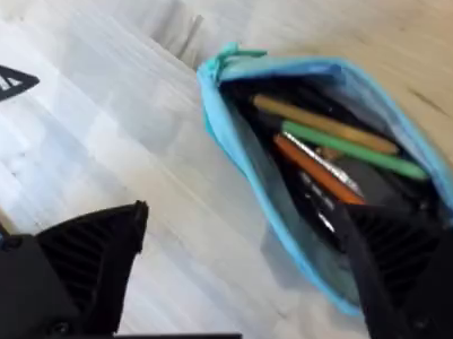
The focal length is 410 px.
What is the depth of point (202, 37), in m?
0.401
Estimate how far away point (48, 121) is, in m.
0.479
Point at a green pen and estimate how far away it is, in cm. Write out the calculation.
Pixel: (382, 161)
Endpoints: (283, 126), (427, 175)
Span in the image = √((427 - 283)² + (175 - 126)²) = 152 px
Real span ≈ 11.0 cm
Distance from the camera = focal length · real span / span in the image = 410 · 11.0 / 152 = 29.7 cm
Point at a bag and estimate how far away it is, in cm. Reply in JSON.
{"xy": [273, 197], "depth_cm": 27.7}
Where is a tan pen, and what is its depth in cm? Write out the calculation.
Pixel: (267, 104)
Endpoints: (253, 99), (398, 150)
Span in the image = √((398 - 253)² + (150 - 99)²) = 154 px
Real span ≈ 11.4 cm
Distance from the camera = focal length · real span / span in the image = 410 · 11.4 / 154 = 30.4 cm
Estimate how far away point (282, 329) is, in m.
0.363
